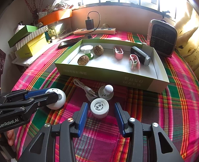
Of the power strip seen at 95,32 and the toy seen at 58,101, the one farther from the camera is the power strip.
The green box seen at 101,73 has a depth from the camera of 143 mm.
The estimated distance from the power strip seen at 95,32 to the green box seen at 101,73 is 368 mm.
Of the small heater seen at 162,38 and the small white capped bottle seen at 99,109, the shallower in depth is the small white capped bottle.
The estimated depth of pixel 130,63 from the camera is 180 mm.
